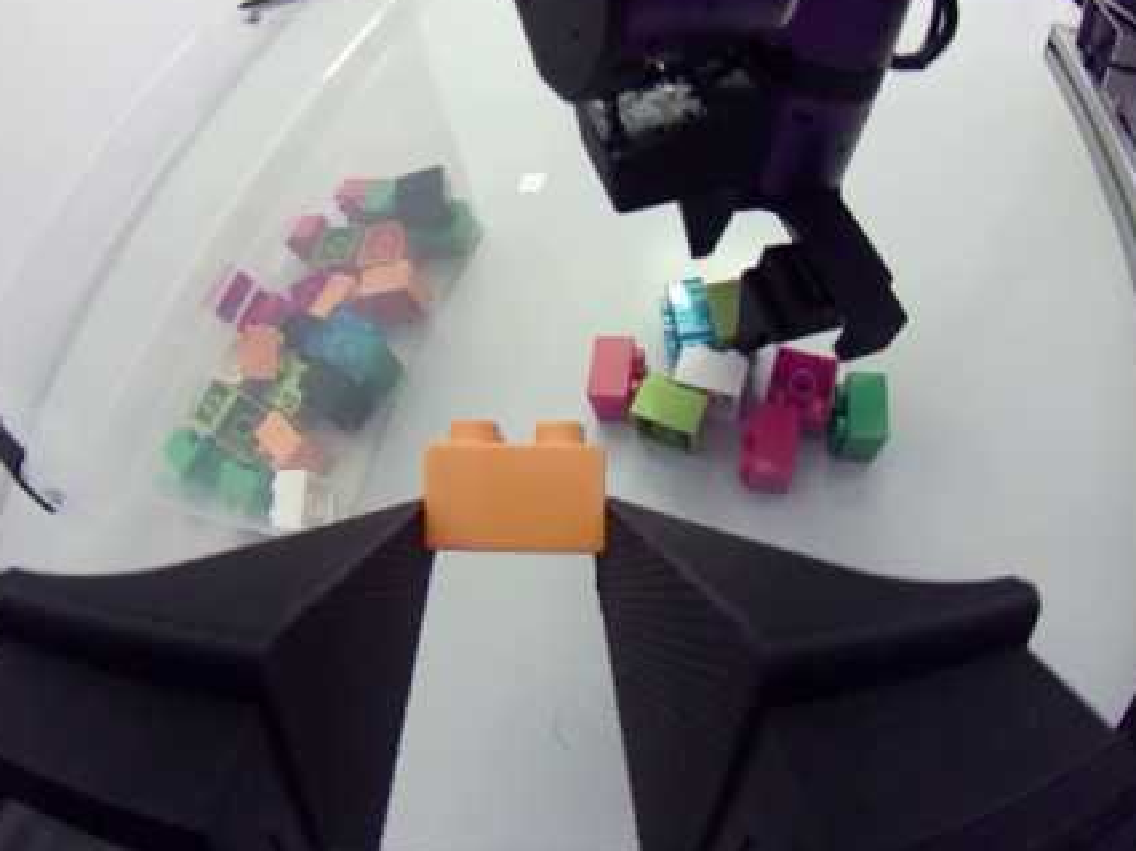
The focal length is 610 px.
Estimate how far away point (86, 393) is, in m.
0.287
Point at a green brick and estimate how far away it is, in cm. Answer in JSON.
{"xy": [670, 409], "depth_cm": 26.0}
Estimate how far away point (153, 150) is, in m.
0.311
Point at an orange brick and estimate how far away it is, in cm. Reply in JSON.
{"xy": [516, 494], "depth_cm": 9.8}
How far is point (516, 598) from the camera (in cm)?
26.9
